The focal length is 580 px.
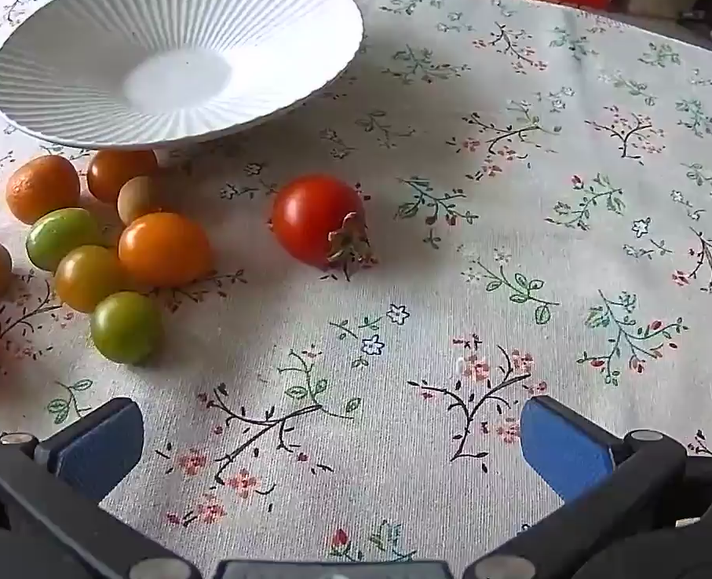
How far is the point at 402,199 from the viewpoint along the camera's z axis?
0.275m

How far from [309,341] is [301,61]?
0.515 feet

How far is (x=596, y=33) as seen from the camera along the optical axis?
396 mm

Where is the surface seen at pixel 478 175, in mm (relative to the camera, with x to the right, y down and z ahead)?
(63, -58, 294)

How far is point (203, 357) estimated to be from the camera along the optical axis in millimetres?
222

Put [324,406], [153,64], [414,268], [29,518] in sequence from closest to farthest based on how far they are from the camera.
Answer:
1. [29,518]
2. [324,406]
3. [414,268]
4. [153,64]

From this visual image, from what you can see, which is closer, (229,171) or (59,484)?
(59,484)

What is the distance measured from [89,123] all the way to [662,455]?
270 mm

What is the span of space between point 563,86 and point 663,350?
197 millimetres

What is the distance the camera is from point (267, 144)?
289 mm

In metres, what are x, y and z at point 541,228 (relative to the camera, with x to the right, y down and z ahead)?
(0.089, -0.029, 0.271)

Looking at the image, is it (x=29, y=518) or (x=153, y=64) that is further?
(x=153, y=64)

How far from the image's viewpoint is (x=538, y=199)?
0.936 ft

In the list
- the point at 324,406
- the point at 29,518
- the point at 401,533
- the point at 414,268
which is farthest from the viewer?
the point at 414,268

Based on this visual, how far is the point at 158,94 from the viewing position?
30.3cm

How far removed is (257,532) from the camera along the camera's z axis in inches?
7.25

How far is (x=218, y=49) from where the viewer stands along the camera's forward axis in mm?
329

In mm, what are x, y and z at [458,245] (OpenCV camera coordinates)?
(47, -20, 265)

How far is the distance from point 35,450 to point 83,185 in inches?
8.61

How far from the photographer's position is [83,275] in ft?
0.701

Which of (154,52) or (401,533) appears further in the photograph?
(154,52)

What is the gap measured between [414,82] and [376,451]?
229 mm

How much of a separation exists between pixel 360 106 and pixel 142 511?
0.240m
